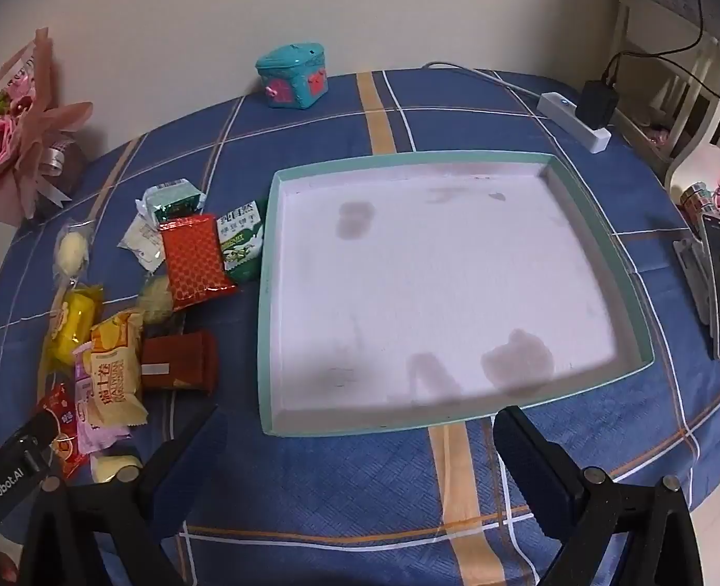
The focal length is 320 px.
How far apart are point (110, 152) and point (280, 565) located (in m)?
0.719

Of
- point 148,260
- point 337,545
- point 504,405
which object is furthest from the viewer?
point 148,260

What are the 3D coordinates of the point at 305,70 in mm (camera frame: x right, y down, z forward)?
(-71, -297, 348)

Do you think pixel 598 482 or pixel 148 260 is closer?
pixel 598 482

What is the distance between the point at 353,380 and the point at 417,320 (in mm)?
63

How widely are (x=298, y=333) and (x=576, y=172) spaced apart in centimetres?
36.3

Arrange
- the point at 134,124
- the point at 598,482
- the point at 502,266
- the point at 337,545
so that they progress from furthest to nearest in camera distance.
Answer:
the point at 134,124 → the point at 502,266 → the point at 337,545 → the point at 598,482

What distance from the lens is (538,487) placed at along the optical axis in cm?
6.3

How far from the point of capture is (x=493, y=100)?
0.384 meters

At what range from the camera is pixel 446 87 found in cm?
40.4

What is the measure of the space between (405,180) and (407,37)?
1.082 feet

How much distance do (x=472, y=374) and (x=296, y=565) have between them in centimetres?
18.0

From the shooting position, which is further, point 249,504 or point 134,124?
point 134,124

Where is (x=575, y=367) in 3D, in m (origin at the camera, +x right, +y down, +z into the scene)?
(0.165, 0.054, 0.199)

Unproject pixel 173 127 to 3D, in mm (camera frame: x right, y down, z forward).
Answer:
(-323, -294, 436)

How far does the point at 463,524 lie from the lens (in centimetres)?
15.7

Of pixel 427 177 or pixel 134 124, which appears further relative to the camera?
pixel 134 124

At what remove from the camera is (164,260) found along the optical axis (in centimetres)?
28.8

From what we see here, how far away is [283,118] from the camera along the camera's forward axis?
1.273ft

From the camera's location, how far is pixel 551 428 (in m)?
0.182

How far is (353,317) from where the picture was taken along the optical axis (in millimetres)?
235

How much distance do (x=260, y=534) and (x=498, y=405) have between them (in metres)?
0.186

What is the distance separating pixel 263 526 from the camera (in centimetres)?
16.5
